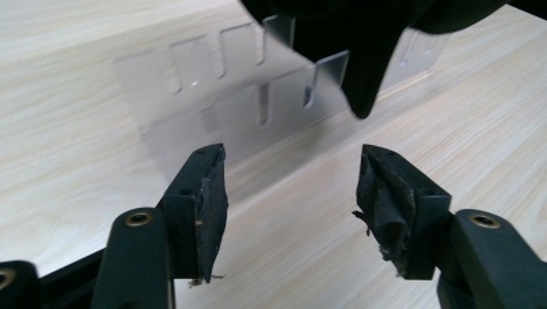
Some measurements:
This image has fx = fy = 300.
Between the black cap at (368, 30) and pixel (59, 130), which is nearer the lens?
=> black cap at (368, 30)
Need depth of pixel (371, 244) from the camera. (Unit: inches) Leave out the unit.
=> 7.7
camera to pixel (33, 156) distance pls
(Unit: inches) Leave out the unit.
=> 8.5
How far is pixel (43, 194) from me, looking through this camera in inches? Leave out the unit.
=> 7.8
